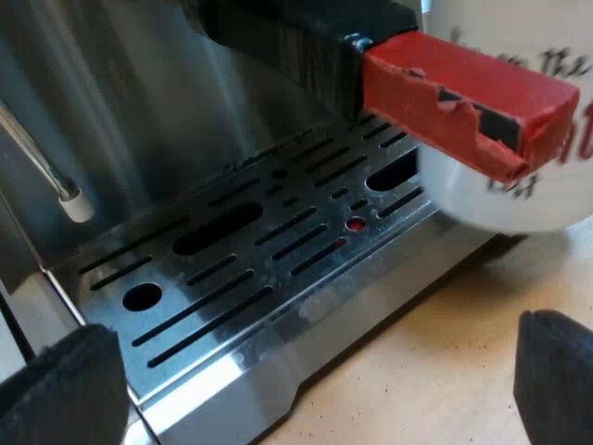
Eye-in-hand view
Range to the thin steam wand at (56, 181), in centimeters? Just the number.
27.6

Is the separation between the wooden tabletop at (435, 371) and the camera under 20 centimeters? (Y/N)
N

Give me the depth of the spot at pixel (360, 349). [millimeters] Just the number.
307

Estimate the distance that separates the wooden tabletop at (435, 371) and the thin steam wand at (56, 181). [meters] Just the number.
0.213

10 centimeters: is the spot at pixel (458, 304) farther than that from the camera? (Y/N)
Y

